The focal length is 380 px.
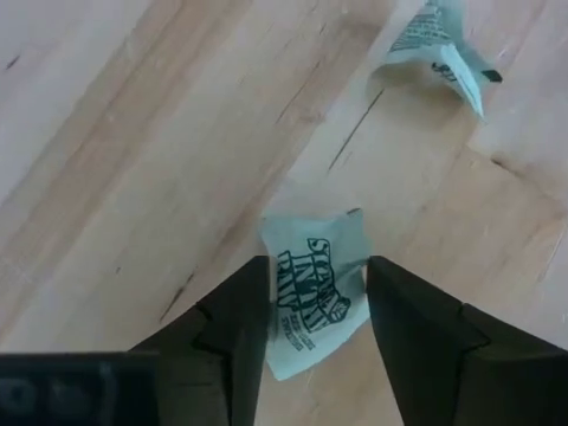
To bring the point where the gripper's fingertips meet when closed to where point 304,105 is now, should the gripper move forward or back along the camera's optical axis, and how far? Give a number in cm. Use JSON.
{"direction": "forward", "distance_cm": 2.2}

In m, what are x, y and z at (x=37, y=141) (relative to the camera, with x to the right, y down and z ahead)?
(-0.081, -0.024, 0.127)

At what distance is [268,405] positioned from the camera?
0.12 meters

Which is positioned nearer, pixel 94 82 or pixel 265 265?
pixel 265 265

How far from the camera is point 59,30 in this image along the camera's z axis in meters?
0.13

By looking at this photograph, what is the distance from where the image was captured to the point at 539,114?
13.3 cm

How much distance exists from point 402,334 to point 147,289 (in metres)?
0.08

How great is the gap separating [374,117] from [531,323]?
0.08 m

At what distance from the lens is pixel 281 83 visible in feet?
0.43

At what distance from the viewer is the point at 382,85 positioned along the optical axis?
0.437 feet

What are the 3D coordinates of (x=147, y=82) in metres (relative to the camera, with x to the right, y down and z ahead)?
(-0.046, -0.044, 0.131)

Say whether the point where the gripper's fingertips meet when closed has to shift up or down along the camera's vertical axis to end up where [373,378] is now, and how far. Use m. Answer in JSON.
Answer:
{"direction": "down", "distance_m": 0.033}

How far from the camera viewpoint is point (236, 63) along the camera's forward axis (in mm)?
133

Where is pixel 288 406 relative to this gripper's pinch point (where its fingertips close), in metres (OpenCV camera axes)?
(-0.011, 0.040, 0.007)

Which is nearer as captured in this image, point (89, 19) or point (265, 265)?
point (265, 265)

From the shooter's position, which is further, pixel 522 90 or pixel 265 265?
pixel 522 90

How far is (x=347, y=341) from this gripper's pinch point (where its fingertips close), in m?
0.03

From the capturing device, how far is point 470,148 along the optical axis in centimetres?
13.0

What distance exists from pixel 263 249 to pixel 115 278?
1.84 inches

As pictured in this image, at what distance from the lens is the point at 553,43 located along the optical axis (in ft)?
0.45

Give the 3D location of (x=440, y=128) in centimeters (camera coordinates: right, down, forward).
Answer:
(5.4, -2.9, 13.1)

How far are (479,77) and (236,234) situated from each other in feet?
0.33

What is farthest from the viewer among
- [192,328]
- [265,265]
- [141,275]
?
[141,275]

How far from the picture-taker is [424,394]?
0.07 m

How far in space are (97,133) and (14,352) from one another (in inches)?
2.83

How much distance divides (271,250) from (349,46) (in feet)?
0.26

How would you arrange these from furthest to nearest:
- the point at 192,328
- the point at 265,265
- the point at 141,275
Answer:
the point at 141,275 > the point at 265,265 > the point at 192,328
